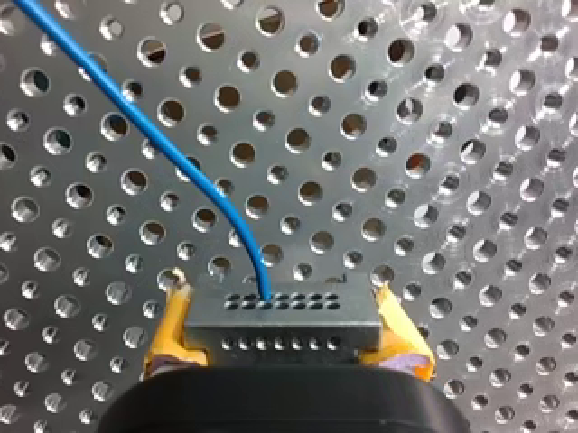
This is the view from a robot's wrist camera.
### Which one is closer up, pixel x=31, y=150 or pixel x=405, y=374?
Pixel x=405, y=374.

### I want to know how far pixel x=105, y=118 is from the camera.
18.5 centimetres.

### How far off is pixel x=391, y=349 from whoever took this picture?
12.2 centimetres.

